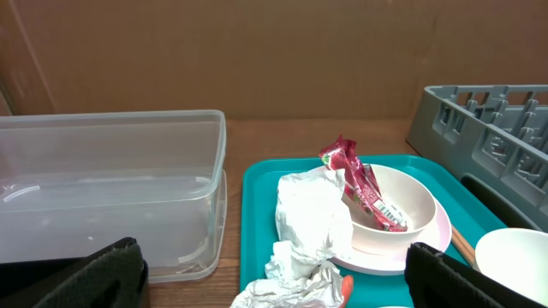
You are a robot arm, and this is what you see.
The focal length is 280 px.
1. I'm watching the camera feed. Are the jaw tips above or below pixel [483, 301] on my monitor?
above
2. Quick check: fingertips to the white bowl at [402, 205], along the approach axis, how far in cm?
20.5 cm
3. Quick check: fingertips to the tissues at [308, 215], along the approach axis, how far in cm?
15.1 cm
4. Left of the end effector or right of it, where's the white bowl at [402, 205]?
right
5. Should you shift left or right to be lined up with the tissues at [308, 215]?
right
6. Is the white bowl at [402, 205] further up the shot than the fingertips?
yes
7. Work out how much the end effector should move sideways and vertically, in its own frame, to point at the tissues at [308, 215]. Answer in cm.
right: 3.4 cm, then down: 10.3 cm
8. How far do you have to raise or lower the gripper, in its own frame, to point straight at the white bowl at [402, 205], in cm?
down: 13.2 cm
